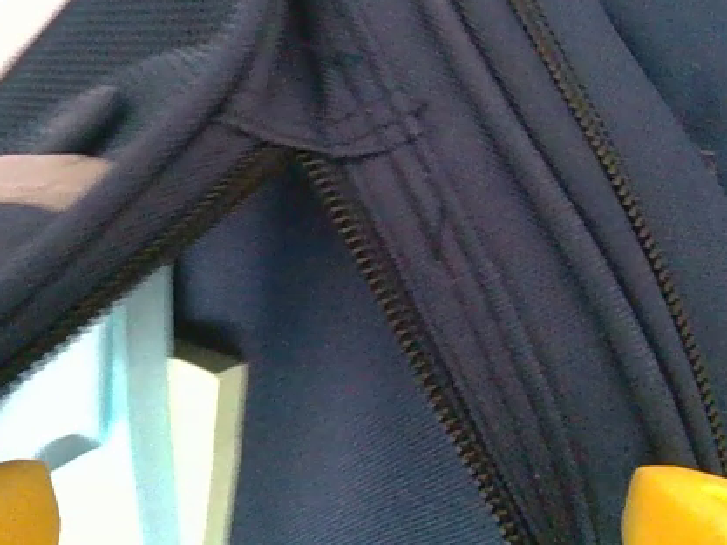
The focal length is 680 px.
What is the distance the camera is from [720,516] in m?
0.077

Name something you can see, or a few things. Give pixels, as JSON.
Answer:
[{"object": "zipper", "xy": [419, 350]}]

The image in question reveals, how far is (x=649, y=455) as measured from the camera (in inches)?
4.37

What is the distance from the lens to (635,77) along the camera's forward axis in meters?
0.116

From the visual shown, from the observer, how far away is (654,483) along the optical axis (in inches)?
3.52

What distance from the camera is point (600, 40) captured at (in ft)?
0.378

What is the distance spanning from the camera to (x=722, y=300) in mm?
115

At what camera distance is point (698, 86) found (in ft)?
0.420
